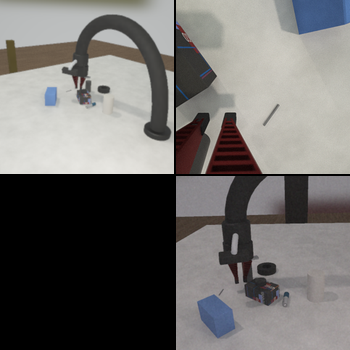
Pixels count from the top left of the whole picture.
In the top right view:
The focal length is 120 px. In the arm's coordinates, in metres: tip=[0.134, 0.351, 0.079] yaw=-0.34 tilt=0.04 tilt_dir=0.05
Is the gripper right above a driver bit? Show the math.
Driver bit: at (271, 115)
Going straight down, the gripper lands at: (221, 102)
Gap right in the image: about 0.057 m
Gap up in the image: about -0.018 m
Image right, in the arm's axes = (cos(yaw), sin(yaw)) = (cos(-0.34), sin(-0.34)) = (0.943, -0.333)
Image up, in the arm's axes = (-sin(yaw), cos(yaw)) = (0.333, 0.943)
Move = gap right * image right + gap up * image up = 0.057 * (0.943, -0.333) + (-0.018) * (0.333, 0.943) = (0.048, -0.036) m
Target = tip + move = (0.134, 0.351) + (0.048, -0.036) = (0.182, 0.315) m
Length of the move = sqrt(0.048^2 + (-0.036)^2) = 0.060 m
Lined up (within 0.02 m)? 0.060 >= 0.02, so no
